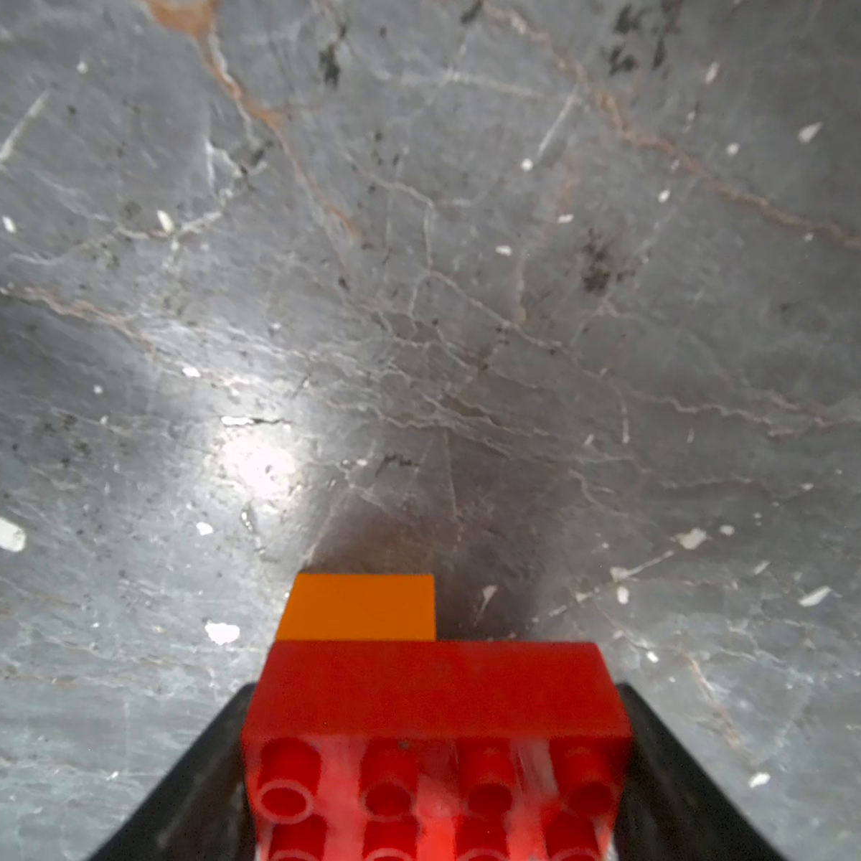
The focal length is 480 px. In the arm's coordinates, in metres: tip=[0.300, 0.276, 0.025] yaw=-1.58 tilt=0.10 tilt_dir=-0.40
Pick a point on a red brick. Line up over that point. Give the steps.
Red brick: pixel (432, 693)
Spot straight below the gripper: (445, 707)
Offset right in the picture ≈ -0.003 m
Offset up in the picture ≈ 0.013 m
Picture right, in the arm's axes = (cos(yaw), sin(yaw)) = (cos(-1.58), sin(-1.58)) = (-0.009, -1.000)
Picture up, in the arm's axes = (-sin(yaw), cos(yaw)) = (1.000, -0.009)
Move = offset right × picture right + offset up × picture up = -0.003 × (-0.009, -1.000) + 0.013 × (1.000, -0.009) = (0.013, 0.003) m
Target = tip + move = (0.300, 0.276) + (0.013, 0.003) = (0.313, 0.279) m
Length of the move = √(0.013² + 0.003²) = 0.013 m
Lined up to begin with (within 0.02 m)? 0.013 < 0.02, so yes
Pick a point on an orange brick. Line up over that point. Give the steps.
Orange brick: pixel (359, 607)
Spot straight below the gripper: (445, 707)
Offset right in the picture ≈ -0.018 m
Offset up in the picture ≈ 0.013 m
Picture right, in the arm's axes = (cos(yaw), sin(yaw)) = (cos(-1.58), sin(-1.58)) = (-0.009, -1.000)
Picture up, in the arm's axes = (-sin(yaw), cos(yaw)) = (1.000, -0.009)
Move = offset right × picture right + offset up × picture up = -0.018 × (-0.009, -1.000) + 0.013 × (1.000, -0.009) = (0.013, 0.018) m
Target = tip + move = (0.300, 0.276) + (0.013, 0.018) = (0.313, 0.294) m
Length of the move = √(0.013² + 0.018²) = 0.022 m
Lined up to begin with (within 0.02 m)? 0.022 ≥ 0.02, so no
